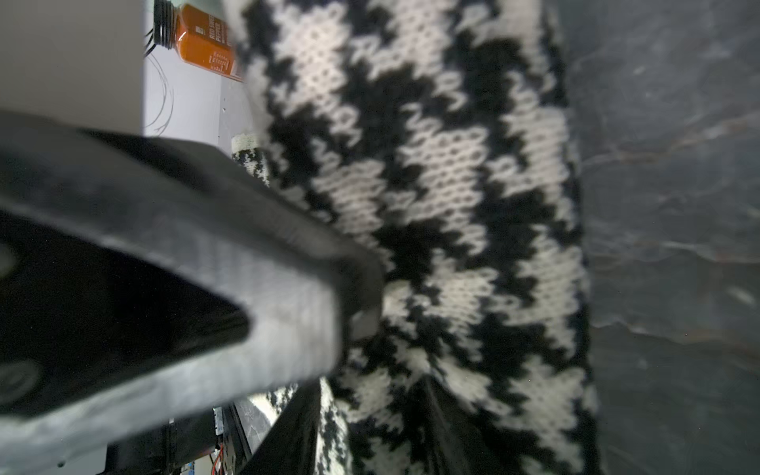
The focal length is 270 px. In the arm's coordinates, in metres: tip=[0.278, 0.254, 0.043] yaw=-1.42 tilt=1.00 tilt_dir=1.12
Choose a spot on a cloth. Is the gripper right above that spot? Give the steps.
Cloth: at (410, 101)
Where the gripper would land: (439, 362)
Gap right in the image ≈ 0.038 m (as if seen from straight overhead; perspective puts the point's pixel left of the landing spot)
Gap up in the image ≈ 0.075 m
Image right, in the arm's axes = (cos(yaw), sin(yaw)) = (cos(-1.42), sin(-1.42)) = (0.150, -0.989)
Image up, in the arm's axes = (-sin(yaw), cos(yaw)) = (0.989, 0.150)
Move = gap right · image right + gap up · image up = 0.038 · (0.150, -0.989) + 0.075 · (0.989, 0.150) = (0.080, -0.026) m
Target = tip + move = (0.278, 0.254) + (0.080, -0.026) = (0.358, 0.228) m
Distance to move = √(0.080² + (-0.026)²) = 0.084 m
Lined up (within 0.02 m)? 0.084 ≥ 0.02, so no
